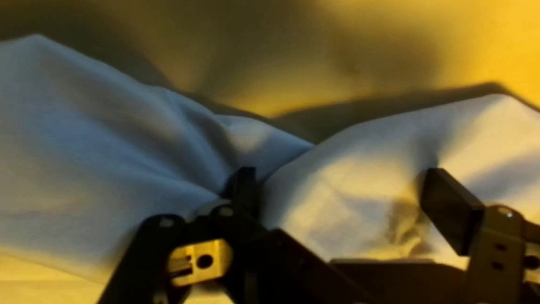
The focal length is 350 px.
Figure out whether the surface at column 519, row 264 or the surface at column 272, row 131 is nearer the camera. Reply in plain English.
Of the two, the surface at column 272, row 131 and the surface at column 519, row 264, the one nearest the camera is the surface at column 519, row 264.
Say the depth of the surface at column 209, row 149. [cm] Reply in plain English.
From the lens, the surface at column 209, row 149 is about 14.6 cm away.
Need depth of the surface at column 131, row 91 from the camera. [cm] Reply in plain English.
The camera sees the surface at column 131, row 91 at a depth of 12.8 cm.
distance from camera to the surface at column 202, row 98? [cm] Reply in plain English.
The surface at column 202, row 98 lies at roughly 14.6 cm from the camera.
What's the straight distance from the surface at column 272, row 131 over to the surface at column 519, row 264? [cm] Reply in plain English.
The vector from the surface at column 272, row 131 to the surface at column 519, row 264 has a length of 9.7 cm.
